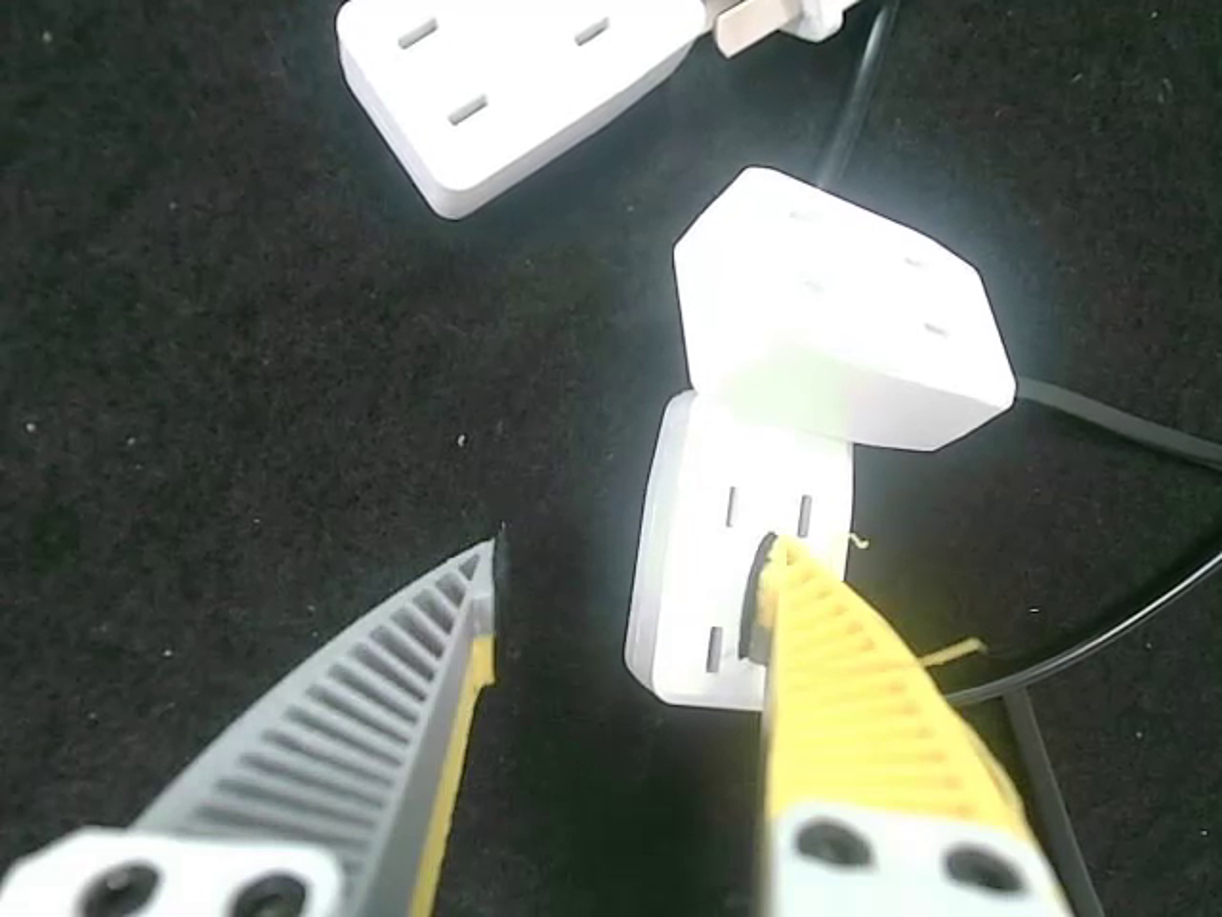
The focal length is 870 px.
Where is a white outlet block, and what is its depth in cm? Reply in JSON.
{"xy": [732, 482], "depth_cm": 13.3}
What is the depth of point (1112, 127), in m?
0.166
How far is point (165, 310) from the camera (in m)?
0.139
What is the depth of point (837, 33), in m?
0.156
